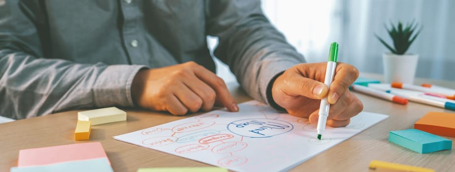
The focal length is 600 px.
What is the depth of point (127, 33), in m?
1.190
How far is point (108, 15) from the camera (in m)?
1.151
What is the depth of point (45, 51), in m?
1.163
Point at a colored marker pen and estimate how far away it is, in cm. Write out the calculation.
Pixel: (327, 83)
Edge pixels: (319, 139), (334, 42)
Size in the image = sqrt((334 - 319)^2 + (139 - 42)^2) = 98 px
Real size: about 13.3 cm
Depth = focal length * real size / size in the image = 600 * 13.3 / 98 = 81.4 cm
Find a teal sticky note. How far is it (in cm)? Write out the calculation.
Pixel: (419, 140)
Edge pixels: (388, 135), (451, 146)
Size in the image = sqrt((451 - 388)^2 + (146 - 135)^2) = 64 px
Real size: about 8.0 cm
Depth = focal length * real size / size in the image = 600 * 8.0 / 64 = 75.0 cm
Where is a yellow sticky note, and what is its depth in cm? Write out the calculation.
Pixel: (102, 115)
Edge pixels: (77, 116), (126, 114)
Size in the image = sqrt((126 - 77)^2 + (116 - 114)^2) = 49 px
Real size: about 7.1 cm
Depth = focal length * real size / size in the image = 600 * 7.1 / 49 = 86.9 cm
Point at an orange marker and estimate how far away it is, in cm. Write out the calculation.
Pixel: (380, 94)
Edge pixels: (351, 86), (407, 102)
Size in the image = sqrt((407 - 351)^2 + (102 - 86)^2) = 58 px
Real size: about 10.6 cm
Depth = focal length * real size / size in the image = 600 * 10.6 / 58 = 109.7 cm
